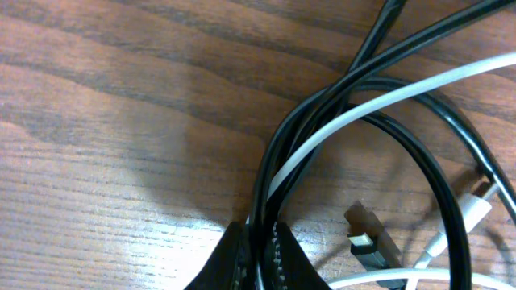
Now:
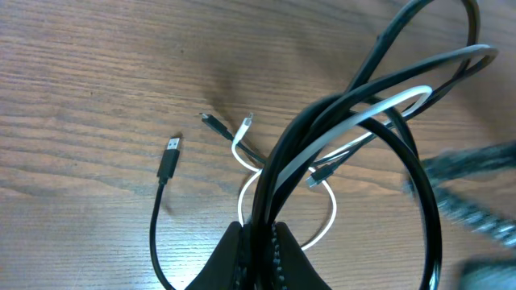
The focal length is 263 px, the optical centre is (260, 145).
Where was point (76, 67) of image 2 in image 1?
out of view
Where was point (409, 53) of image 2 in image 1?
out of view
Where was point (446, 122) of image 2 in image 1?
out of view
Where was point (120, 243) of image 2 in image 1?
[21, 244]
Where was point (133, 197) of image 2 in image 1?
[34, 145]
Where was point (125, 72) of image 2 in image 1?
out of view
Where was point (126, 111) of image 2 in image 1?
out of view
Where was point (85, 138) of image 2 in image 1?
out of view
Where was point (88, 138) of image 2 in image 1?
out of view
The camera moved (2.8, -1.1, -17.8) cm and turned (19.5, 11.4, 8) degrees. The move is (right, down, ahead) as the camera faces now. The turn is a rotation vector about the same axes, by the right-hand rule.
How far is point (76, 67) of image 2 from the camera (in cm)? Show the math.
Same point in image 1: out of view, so can't triangulate
Depth by eye: about 24.1 cm
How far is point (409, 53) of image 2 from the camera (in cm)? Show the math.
Same point in image 1: out of view, so can't triangulate
Depth by eye: about 31.9 cm
